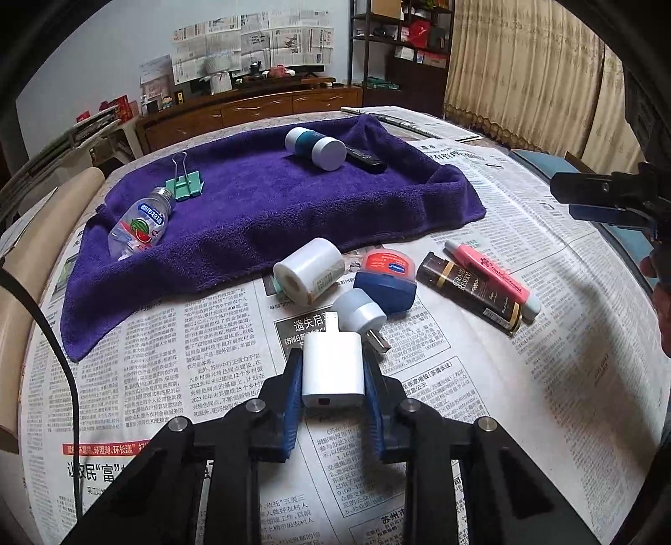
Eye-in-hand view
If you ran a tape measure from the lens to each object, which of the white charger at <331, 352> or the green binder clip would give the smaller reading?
The white charger
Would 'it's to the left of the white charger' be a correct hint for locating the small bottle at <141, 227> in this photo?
Yes
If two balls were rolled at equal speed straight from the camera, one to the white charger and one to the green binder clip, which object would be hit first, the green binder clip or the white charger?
The white charger
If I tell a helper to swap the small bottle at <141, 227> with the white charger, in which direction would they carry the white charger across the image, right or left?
Left
